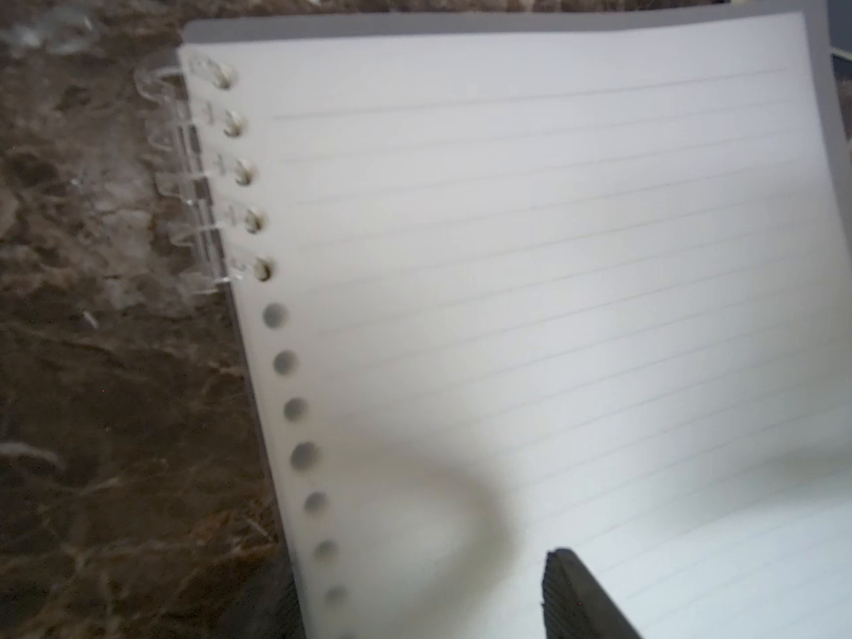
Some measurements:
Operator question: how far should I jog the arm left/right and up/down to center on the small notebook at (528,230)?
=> 1.1 inches to the right, 2.2 inches up.
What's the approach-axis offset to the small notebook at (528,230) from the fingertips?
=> Around 1.9 inches.
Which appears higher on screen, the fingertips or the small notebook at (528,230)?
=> The small notebook at (528,230).
